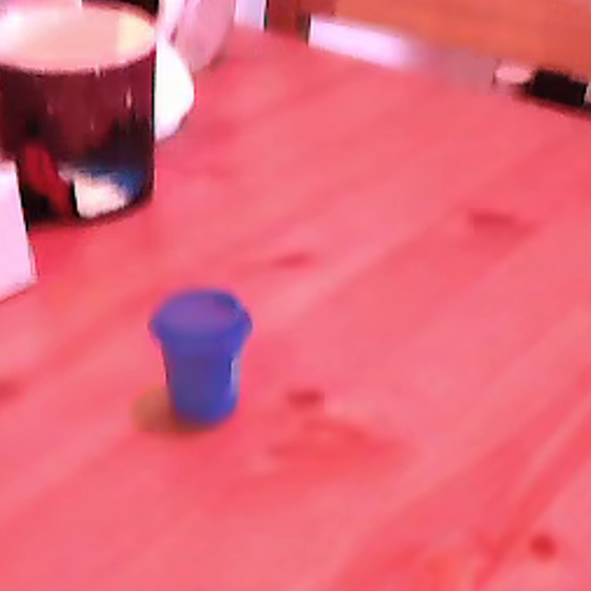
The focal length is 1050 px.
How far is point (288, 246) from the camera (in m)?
0.493
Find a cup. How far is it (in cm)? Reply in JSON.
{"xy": [61, 68], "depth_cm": 44.9}
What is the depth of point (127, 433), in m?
0.376
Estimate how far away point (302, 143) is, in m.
0.590
